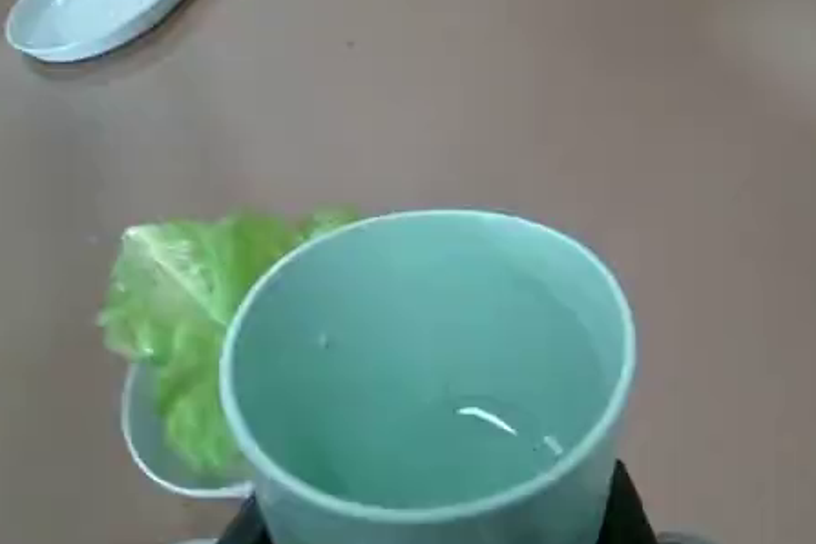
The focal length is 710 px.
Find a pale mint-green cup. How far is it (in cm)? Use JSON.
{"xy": [429, 364], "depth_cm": 16.3}
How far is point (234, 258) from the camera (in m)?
0.321
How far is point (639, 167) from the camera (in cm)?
38.8
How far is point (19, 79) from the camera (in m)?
0.603
